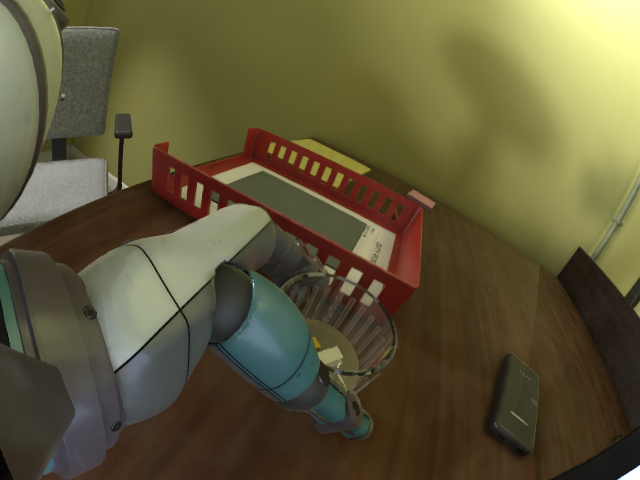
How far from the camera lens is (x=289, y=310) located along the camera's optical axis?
0.344 ft

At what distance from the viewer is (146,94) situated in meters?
1.063

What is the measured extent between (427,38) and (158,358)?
93.5 centimetres

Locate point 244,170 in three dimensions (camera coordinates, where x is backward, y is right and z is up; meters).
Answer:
(-0.467, -0.132, 0.121)

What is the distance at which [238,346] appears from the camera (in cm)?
9.1

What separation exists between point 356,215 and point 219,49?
36.10 inches

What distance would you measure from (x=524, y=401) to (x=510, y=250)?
2.119 feet

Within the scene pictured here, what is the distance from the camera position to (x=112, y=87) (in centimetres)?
112.3

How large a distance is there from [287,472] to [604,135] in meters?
1.133

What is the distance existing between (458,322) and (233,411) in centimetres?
30.3

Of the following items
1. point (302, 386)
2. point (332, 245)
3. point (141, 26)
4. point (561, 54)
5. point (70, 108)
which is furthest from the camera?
point (141, 26)

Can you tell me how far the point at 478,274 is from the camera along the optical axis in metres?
0.489

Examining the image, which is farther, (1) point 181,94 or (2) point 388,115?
(1) point 181,94

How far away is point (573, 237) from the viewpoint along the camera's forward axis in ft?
2.285

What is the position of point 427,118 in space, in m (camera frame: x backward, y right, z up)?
(-0.752, 0.326, 0.368)

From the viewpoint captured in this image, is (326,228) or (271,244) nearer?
(271,244)

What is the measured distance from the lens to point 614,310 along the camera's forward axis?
0.434 meters

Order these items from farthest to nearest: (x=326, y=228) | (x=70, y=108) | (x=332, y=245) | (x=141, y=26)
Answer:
(x=141, y=26), (x=70, y=108), (x=326, y=228), (x=332, y=245)

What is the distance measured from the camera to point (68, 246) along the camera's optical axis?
19.9 cm

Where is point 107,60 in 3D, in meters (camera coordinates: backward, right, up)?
(-0.664, -0.777, 0.656)

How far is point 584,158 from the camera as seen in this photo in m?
0.590

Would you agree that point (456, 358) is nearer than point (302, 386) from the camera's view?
No

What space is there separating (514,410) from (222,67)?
4.057ft
